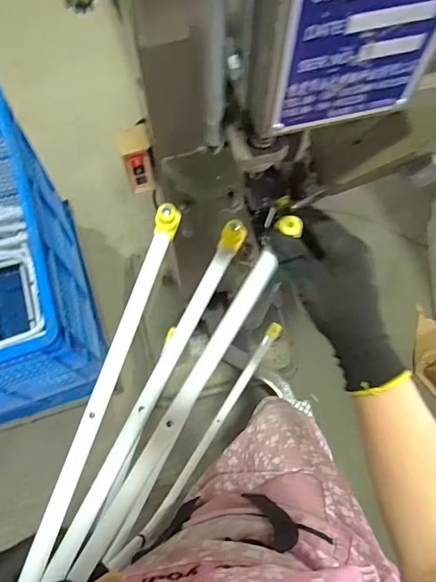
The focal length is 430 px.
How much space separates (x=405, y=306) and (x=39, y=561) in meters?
1.703

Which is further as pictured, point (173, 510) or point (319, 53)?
point (173, 510)

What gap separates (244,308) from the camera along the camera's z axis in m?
0.379

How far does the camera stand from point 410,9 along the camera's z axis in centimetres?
18.2

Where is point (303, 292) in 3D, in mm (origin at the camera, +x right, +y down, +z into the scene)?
(70, 4, 355)

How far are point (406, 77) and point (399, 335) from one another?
172.1cm

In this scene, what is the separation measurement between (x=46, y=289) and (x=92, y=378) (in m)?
0.426

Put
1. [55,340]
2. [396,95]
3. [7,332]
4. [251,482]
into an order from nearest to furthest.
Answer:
[396,95], [251,482], [55,340], [7,332]

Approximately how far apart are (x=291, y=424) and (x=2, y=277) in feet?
3.660

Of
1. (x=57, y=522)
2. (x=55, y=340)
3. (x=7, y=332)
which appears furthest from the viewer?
(x=7, y=332)

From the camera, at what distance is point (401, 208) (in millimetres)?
1870

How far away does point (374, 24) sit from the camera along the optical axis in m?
0.183

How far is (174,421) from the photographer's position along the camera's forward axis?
354mm

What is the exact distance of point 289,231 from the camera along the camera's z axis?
1.214ft

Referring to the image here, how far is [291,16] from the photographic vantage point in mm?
171

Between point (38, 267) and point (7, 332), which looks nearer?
point (38, 267)

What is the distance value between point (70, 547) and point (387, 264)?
5.451 ft

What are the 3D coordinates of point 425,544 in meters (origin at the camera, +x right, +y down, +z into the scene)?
(0.153, 0.188, 0.298)

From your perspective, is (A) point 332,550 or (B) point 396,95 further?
(A) point 332,550

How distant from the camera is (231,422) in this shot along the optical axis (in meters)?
1.278

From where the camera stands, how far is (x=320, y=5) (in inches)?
6.67

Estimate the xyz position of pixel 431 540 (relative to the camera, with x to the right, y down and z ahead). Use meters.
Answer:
(0.156, 0.183, 0.296)
